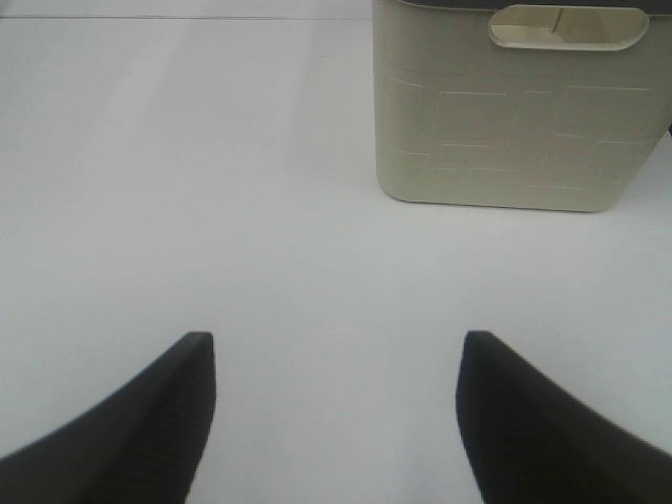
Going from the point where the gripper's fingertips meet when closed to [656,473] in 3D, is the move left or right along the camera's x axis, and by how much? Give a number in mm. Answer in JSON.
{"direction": "right", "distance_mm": 40}

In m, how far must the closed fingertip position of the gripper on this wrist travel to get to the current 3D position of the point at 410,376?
0.270

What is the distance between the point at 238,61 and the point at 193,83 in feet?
0.207

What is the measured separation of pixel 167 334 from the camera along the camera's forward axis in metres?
0.392

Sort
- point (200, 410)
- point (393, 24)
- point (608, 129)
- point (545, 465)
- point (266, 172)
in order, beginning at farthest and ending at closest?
point (266, 172) → point (608, 129) → point (393, 24) → point (200, 410) → point (545, 465)

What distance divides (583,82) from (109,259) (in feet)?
1.244

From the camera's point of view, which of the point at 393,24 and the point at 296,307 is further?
the point at 296,307

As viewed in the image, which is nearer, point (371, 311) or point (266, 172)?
point (371, 311)

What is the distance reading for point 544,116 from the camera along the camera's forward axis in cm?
37.7

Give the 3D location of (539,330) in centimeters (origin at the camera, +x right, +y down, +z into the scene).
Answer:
(15.3, 7.3, 39.8)

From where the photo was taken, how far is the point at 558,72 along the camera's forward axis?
34.6 centimetres

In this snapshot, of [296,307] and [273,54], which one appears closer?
[296,307]

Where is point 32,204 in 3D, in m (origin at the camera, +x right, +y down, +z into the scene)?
(-0.270, -0.026, 0.472)

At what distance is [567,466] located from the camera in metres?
0.072

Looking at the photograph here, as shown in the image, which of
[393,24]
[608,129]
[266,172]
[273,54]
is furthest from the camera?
[273,54]

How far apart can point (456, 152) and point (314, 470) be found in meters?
0.254

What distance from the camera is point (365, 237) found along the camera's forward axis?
0.454m

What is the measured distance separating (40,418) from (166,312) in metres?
0.105

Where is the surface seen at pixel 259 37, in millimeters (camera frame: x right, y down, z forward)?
(-94, -242, 650)

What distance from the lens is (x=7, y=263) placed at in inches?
16.97

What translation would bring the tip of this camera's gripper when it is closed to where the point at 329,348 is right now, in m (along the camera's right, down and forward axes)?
(-0.005, 0.053, 0.269)

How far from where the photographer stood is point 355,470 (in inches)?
13.23

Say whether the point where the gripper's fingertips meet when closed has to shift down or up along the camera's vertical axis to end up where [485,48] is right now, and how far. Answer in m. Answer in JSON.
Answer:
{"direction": "up", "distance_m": 0.149}

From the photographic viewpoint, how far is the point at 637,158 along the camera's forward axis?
40.1 cm

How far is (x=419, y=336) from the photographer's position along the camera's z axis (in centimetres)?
39.6

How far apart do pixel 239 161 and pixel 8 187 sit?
0.684 feet

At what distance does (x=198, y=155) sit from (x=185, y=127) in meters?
0.047
